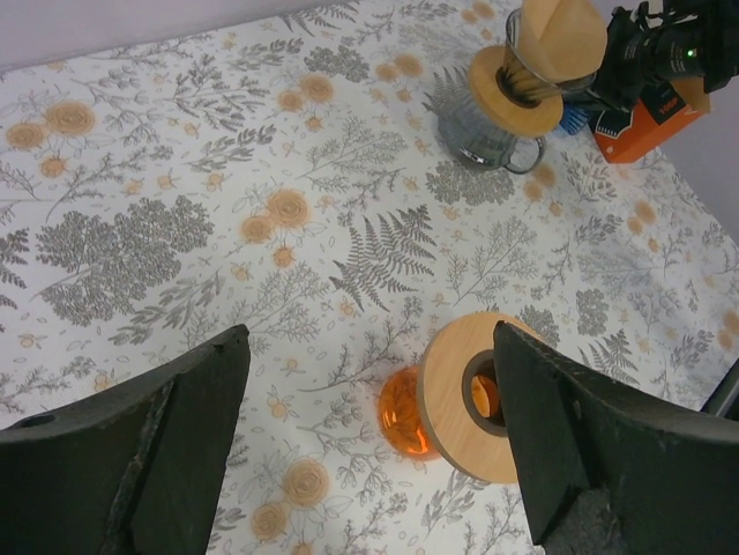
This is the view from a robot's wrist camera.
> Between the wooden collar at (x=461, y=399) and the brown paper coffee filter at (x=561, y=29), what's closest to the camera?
wooden collar
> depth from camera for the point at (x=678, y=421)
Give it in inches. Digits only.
2.8
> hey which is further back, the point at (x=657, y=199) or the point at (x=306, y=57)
point at (x=657, y=199)
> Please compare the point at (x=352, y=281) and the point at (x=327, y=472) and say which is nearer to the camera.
point at (x=327, y=472)
